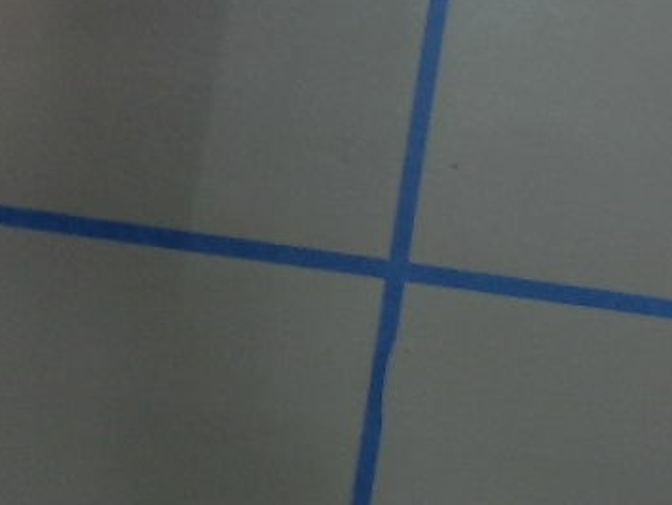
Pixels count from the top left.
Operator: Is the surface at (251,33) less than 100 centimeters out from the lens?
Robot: Yep
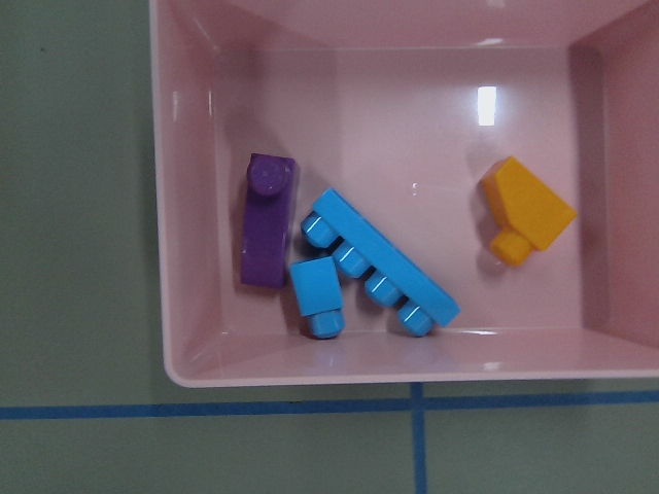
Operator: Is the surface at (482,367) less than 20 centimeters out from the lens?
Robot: Nope
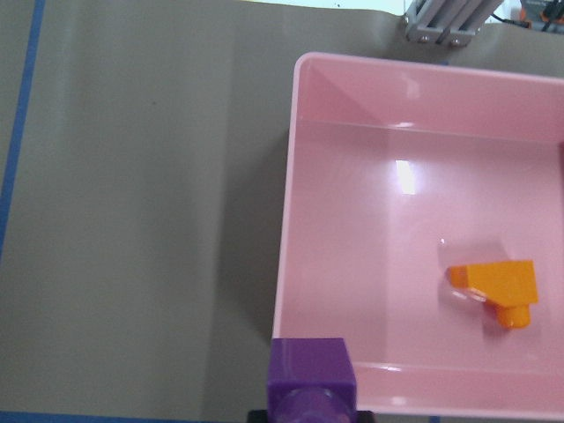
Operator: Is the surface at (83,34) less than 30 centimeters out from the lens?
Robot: Nope
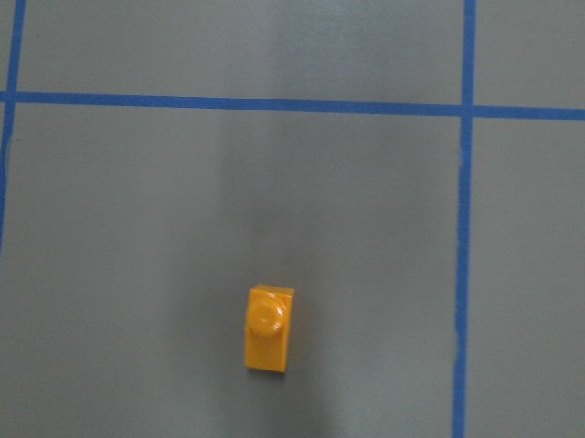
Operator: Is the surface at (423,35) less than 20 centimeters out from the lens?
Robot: Nope
